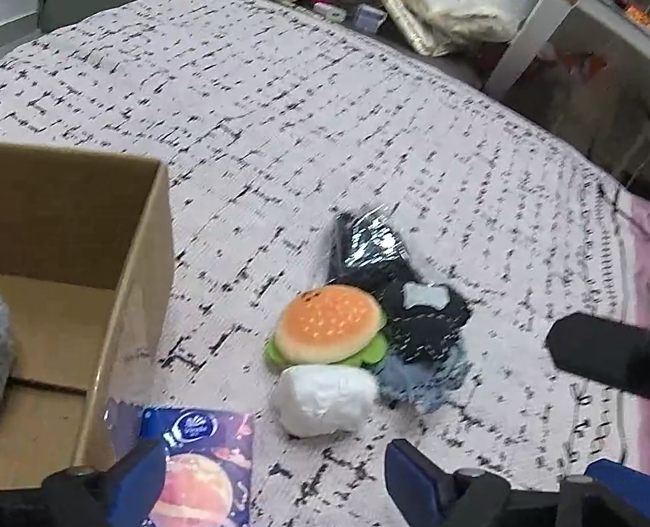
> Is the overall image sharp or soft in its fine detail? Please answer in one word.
Soft
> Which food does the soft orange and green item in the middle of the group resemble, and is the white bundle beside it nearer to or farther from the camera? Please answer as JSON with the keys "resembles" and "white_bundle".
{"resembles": "hamburger", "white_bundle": "nearer"}
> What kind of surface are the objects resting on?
A white cloth with black markings
> Tell me how far into the scene the spot located at (350, 106) sits, measured from the camera. Answer in a sentence.
From the viewpoint of this photo, the spot located at (350, 106) is 19.5 in away.
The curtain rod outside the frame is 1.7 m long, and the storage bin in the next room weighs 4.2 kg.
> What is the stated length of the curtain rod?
The curtain rod is stated to be 1.7 m long.
